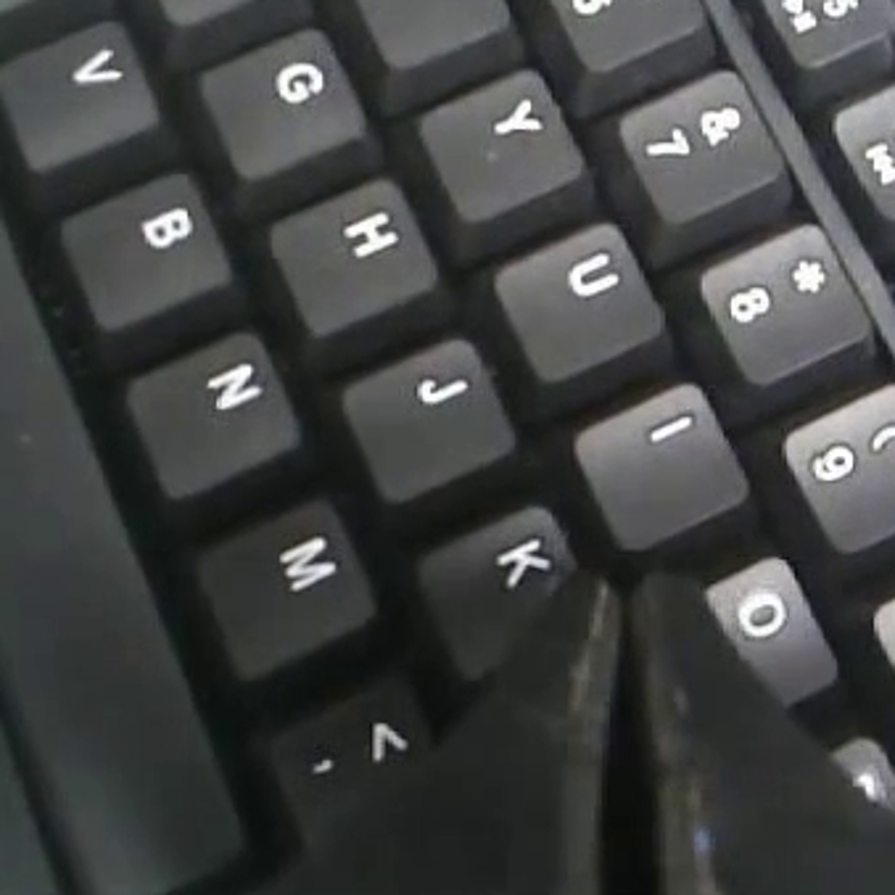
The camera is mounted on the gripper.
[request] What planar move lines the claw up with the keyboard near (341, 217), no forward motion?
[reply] Left by 29 mm; up by 42 mm.
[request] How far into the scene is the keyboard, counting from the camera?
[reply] Roughly 134 mm.
